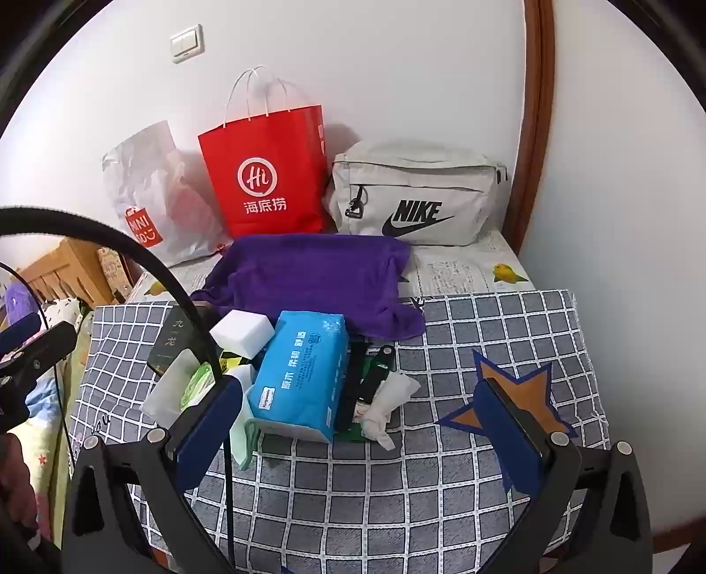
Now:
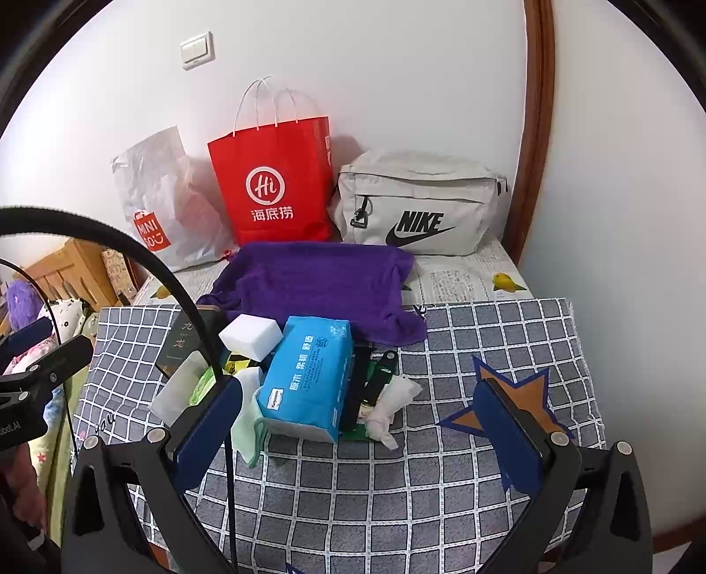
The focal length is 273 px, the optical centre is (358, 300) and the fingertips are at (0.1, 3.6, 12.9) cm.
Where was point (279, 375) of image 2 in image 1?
[271, 374]
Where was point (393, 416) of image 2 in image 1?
[390, 414]
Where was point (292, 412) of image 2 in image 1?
[284, 412]
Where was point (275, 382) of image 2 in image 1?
[267, 381]
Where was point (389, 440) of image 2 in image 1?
[385, 440]
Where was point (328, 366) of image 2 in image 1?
[321, 363]
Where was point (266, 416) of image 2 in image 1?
[257, 417]
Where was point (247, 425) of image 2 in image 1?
[239, 425]
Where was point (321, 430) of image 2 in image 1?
[314, 430]
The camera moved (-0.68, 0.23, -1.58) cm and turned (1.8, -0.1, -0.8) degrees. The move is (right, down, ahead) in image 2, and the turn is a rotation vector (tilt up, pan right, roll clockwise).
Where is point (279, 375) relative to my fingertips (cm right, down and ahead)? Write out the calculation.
Match in image 1: (271, 374)
Lens distortion: small
With the camera's turn undone = (271, 374) rotated by (-1.8, 0.1, 0.8) degrees = (270, 382)
Shift in x = 270 - 279 = -9 px, too small to triangulate
Depth ≈ 30.3 cm
Right of the camera ≈ -9.3 cm
Down from the camera ≈ 8.9 cm
Offset = (right, down, depth) - fingertips = (-9.3, 8.9, 30.3) - (0.1, 3.6, 12.9) = (-9.4, 5.3, 17.4) cm
Between the fingers? no
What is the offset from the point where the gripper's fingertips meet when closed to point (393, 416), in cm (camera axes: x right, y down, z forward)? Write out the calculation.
Match in image 1: (390, 414)
Lens distortion: small
With the camera's turn undone = (390, 414) rotated by (-1.8, 0.1, 0.8) degrees = (389, 425)
Shift in y = 425 - 416 = 9 px, too small to triangulate
Depth ≈ 31.2 cm
Right of the camera ≈ 4.3 cm
Down from the camera ≈ 14.2 cm
Offset = (right, down, depth) - fingertips = (4.3, 14.2, 31.2) - (0.1, 3.6, 12.9) = (4.2, 10.6, 18.3) cm
Between the fingers? no
